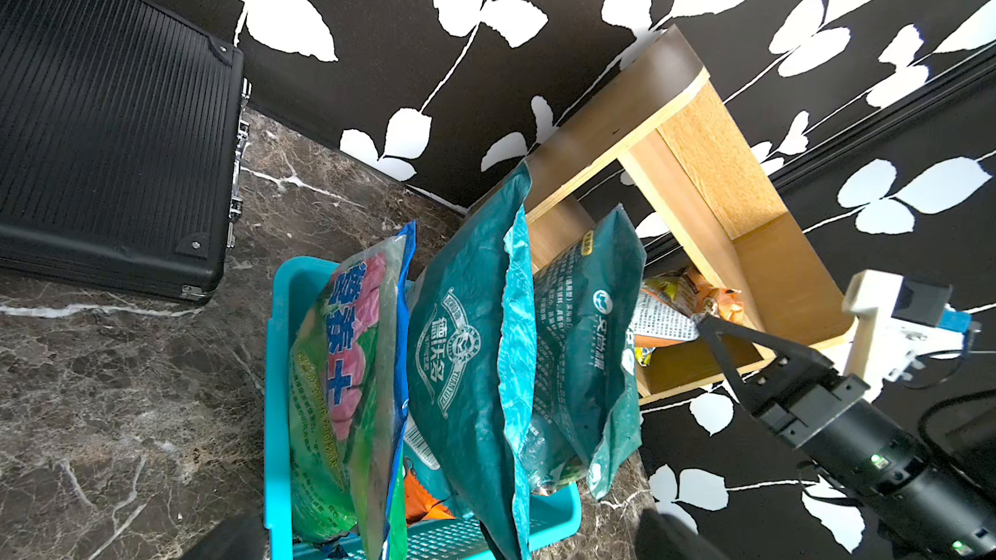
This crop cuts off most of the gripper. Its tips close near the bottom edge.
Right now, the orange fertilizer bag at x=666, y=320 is 33.2 cm from the gripper tips.
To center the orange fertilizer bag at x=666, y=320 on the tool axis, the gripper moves 19.8 cm right and 8.1 cm down.
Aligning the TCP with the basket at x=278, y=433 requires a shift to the left.
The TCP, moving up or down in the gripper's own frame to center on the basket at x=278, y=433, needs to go 10.2 cm down.
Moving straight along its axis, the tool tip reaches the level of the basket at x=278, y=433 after 14.0 cm.
